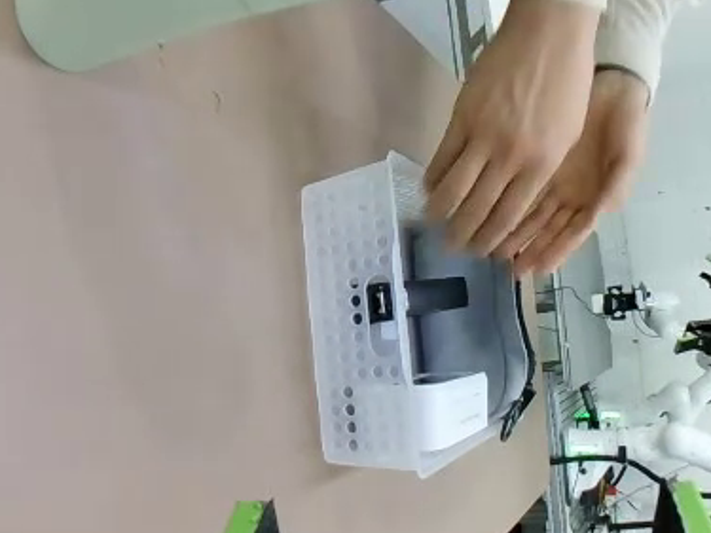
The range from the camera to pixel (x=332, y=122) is 54.1 cm.
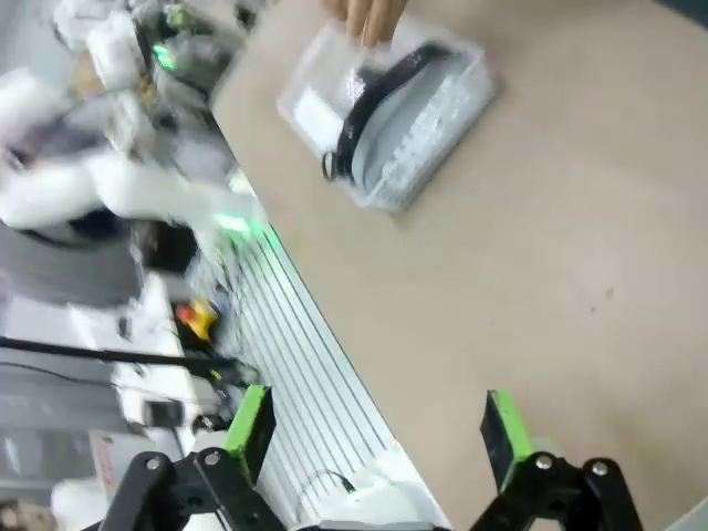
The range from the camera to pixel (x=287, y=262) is 82.7 cm.
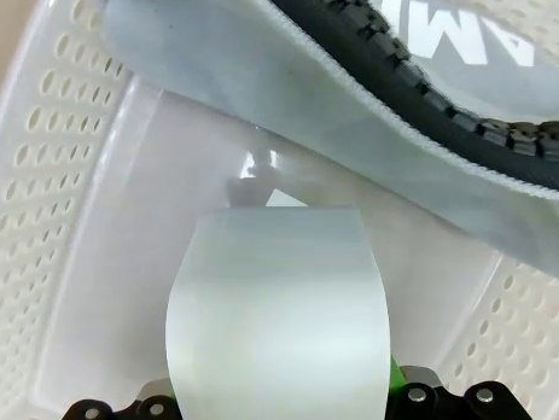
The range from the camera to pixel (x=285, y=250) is 10.4 cm.
